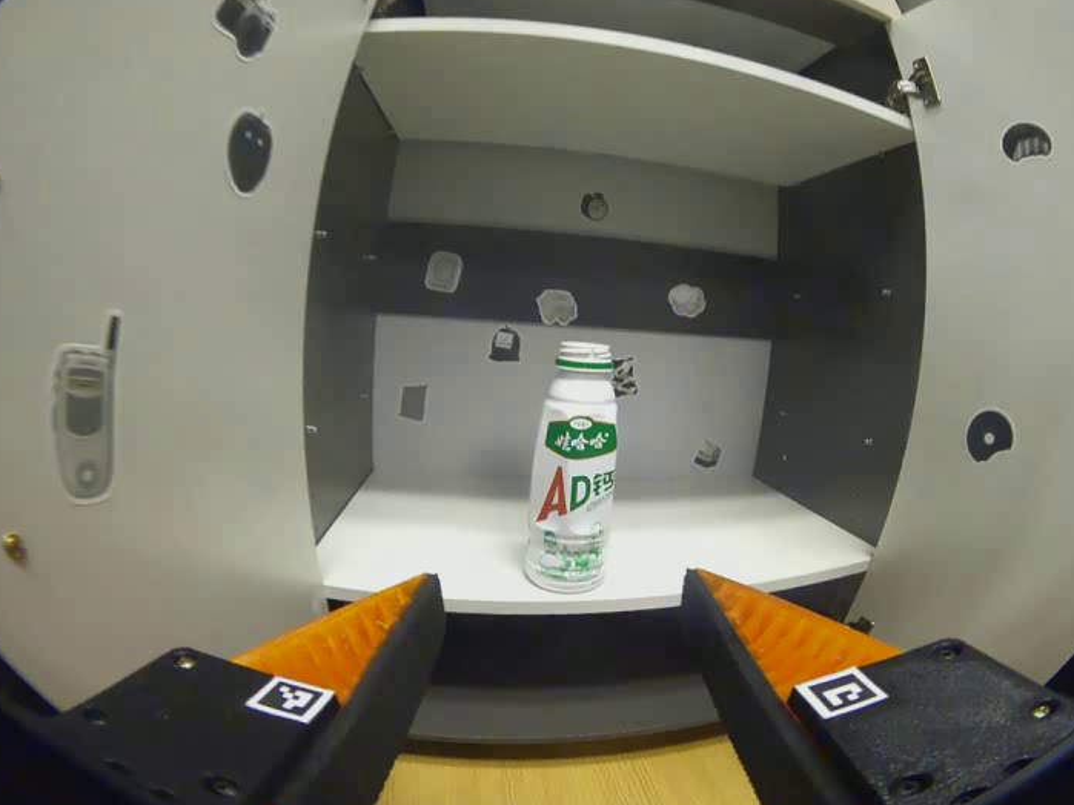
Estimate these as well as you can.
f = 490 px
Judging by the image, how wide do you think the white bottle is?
2.1in
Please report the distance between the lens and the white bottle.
11.8in
